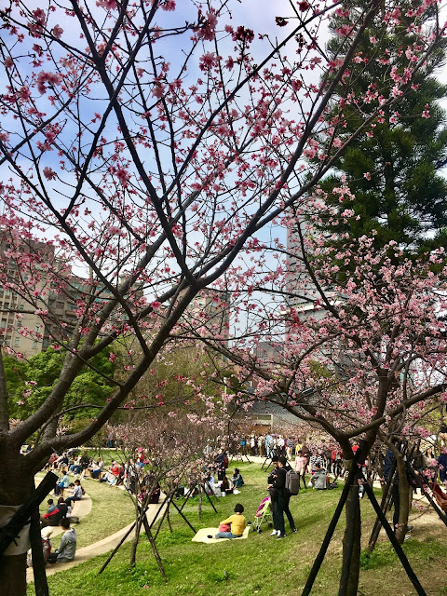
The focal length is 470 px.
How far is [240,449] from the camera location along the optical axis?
1076 inches

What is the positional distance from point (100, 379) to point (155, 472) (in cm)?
1791

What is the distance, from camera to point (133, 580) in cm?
736

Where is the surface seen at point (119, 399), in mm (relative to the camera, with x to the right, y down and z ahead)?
(-755, 742, 3408)

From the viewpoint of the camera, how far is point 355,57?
382 cm

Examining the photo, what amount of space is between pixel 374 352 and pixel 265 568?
388 centimetres

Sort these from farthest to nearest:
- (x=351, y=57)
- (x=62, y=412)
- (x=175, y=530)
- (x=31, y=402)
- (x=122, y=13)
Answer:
(x=31, y=402), (x=175, y=530), (x=62, y=412), (x=351, y=57), (x=122, y=13)

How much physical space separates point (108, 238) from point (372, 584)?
5.16 metres

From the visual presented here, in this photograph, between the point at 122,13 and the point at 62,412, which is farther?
the point at 62,412

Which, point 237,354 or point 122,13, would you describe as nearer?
point 122,13

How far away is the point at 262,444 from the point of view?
89.9 feet

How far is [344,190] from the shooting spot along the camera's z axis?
5.59 meters

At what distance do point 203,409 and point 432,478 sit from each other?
12.3 m

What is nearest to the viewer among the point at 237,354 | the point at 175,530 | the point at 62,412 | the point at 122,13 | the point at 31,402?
the point at 122,13

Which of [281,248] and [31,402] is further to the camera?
[31,402]

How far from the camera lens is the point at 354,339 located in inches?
241

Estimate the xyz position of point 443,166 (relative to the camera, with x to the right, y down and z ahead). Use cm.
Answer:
(636, -381, 1353)

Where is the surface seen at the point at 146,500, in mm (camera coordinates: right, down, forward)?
(-1436, 3786, 8758)

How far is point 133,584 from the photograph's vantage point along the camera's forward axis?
7.20 meters

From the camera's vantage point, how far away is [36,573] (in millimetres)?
3627

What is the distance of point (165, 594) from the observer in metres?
6.54

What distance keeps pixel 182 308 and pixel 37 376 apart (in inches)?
1099

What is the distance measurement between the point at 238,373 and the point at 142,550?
542cm
